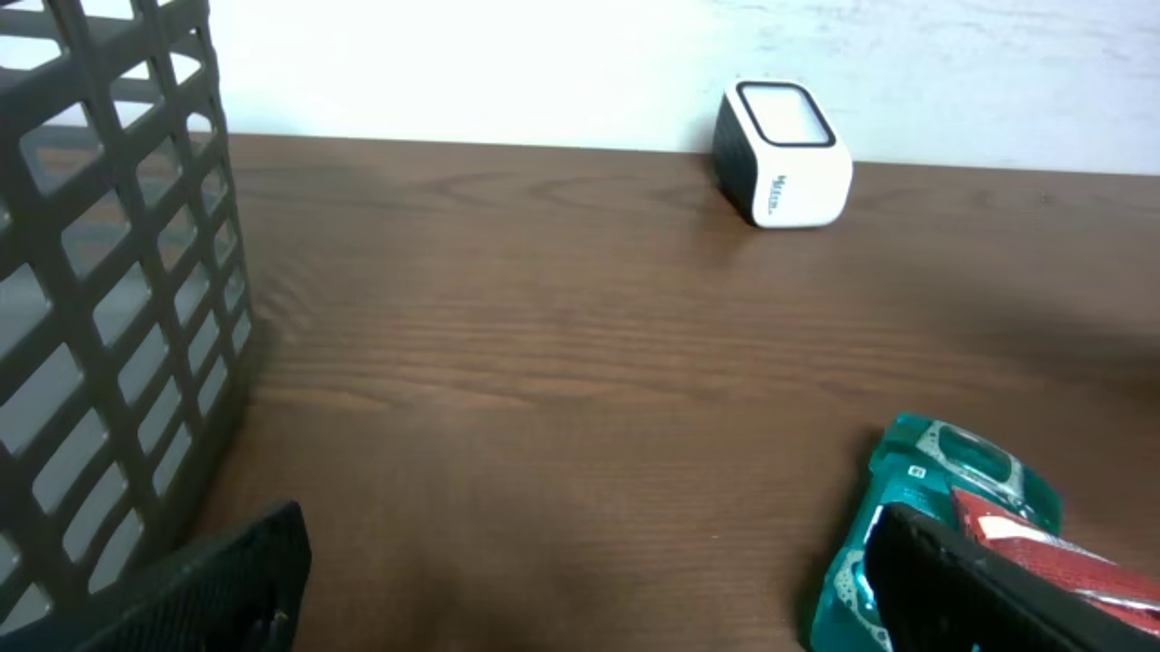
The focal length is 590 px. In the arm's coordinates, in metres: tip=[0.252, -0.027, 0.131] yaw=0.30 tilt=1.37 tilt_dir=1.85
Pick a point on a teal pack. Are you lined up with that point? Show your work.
Teal pack: pixel (932, 459)
Going straight down, the gripper lands: below the picture
Gap right in the picture ≈ 0.166 m
Gap up in the picture ≈ 0.114 m
Picture right, in the arm's axes = (cos(yaw), sin(yaw)) = (cos(0.30), sin(0.30)) = (0.955, 0.296)
Picture up, in the arm's axes = (-sin(yaw), cos(yaw)) = (-0.296, 0.955)
Move = gap right × picture right + gap up × picture up = 0.166 × (0.955, 0.296) + 0.114 × (-0.296, 0.955) = (0.125, 0.158) m
New position = tip + move = (0.252, -0.027) + (0.125, 0.158) = (0.377, 0.131) m
Length of the move = √(0.125² + 0.158²) = 0.201 m
Lined up (within 0.02 m)? 0.201 ≥ 0.02, so no
